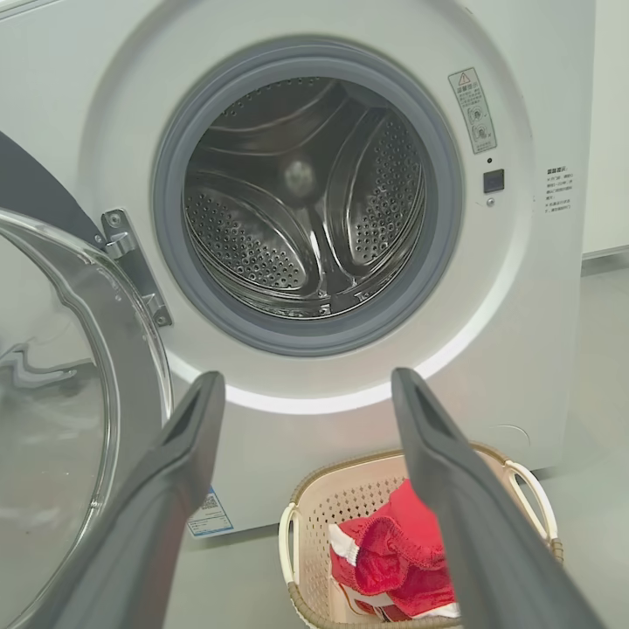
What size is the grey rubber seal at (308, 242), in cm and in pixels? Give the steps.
Physical span ≈ 31.3 cm
Opposite edges: (308, 38), (308, 355)
Span in the image = 355 − 38 = 317 px
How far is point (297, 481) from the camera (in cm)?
56.2
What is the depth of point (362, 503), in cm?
54.3
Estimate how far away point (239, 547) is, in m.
0.601
